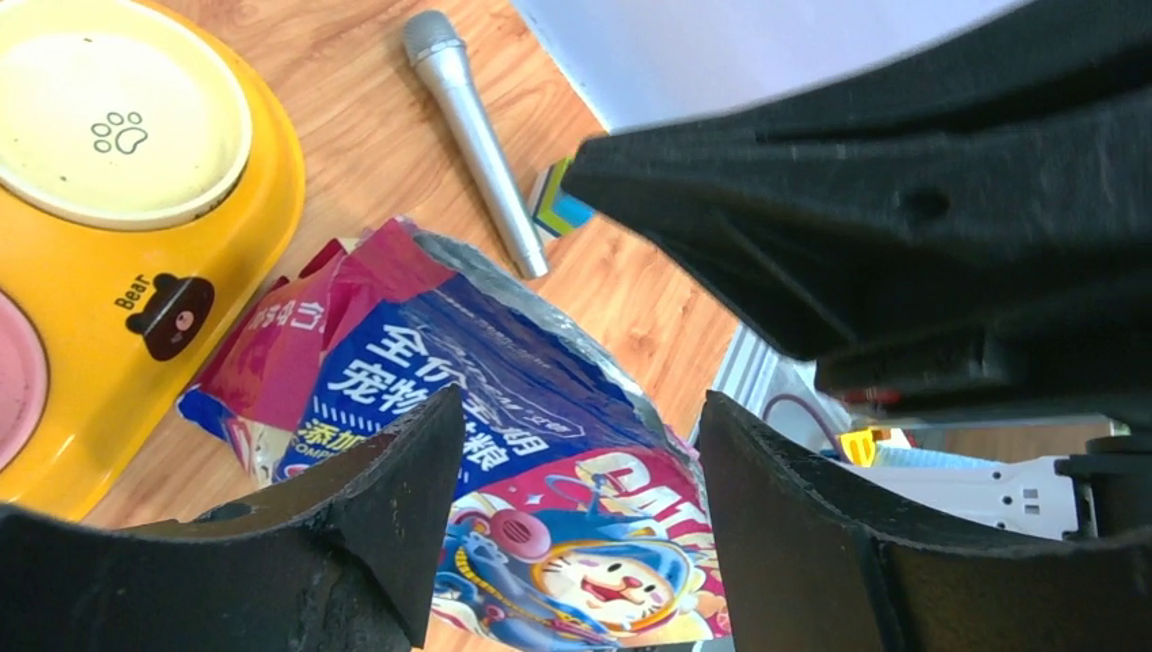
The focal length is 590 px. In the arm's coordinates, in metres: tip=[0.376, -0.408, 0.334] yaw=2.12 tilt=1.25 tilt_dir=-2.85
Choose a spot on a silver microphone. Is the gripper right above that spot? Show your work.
Silver microphone: pixel (434, 44)
Spot straight below the gripper: (286, 456)
Error right in the picture ≈ 0.052 m
Error up in the picture ≈ 0.323 m
Picture right, in the arm's axes = (cos(yaw), sin(yaw)) = (cos(2.12), sin(2.12)) = (-0.522, 0.853)
Picture up, in the arm's axes = (-sin(yaw), cos(yaw)) = (-0.853, -0.522)
Move = error right · picture right + error up · picture up = 0.052 · (-0.522, 0.853) + 0.323 · (-0.853, -0.522) = (-0.303, -0.124) m
Target = tip + move = (0.376, -0.408) + (-0.303, -0.124) = (0.073, -0.532) m
Length of the move = √((-0.303)² + (-0.124)²) = 0.327 m
Lined up (within 0.02 m)? 0.327 ≥ 0.02, so no
